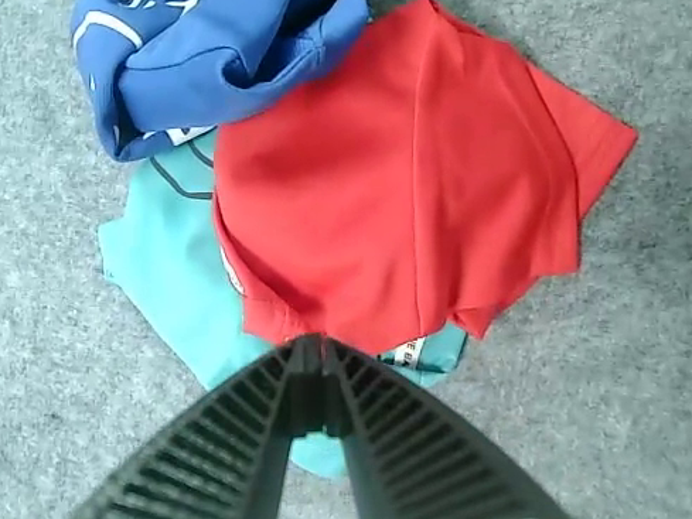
Checking: how far is the spot at pixel (256, 150) from my camera right now? (in metres)

The spot at pixel (256, 150) sits 0.244 m from the camera.

What's the depth of the spot at pixel (41, 383) in this frame? (in metres)

In this image, the depth of the spot at pixel (41, 383) is roughly 0.347 m.

Depth to the spot at pixel (113, 464), please. (in metres)

The range from the camera to the spot at pixel (113, 464) is 0.332 m.

Along the viewing direction, how far away is the spot at pixel (517, 391)? (in metres)

The spot at pixel (517, 391) lies at roughly 0.278 m from the camera.

Find the distance between the spot at pixel (207, 415) and the camera. (in metres)

The spot at pixel (207, 415) sits 0.104 m from the camera.

How far away does the spot at pixel (587, 381) sit from the point where this was shot? (in metres)

Judging by eye, the spot at pixel (587, 381) is 0.270 m from the camera.

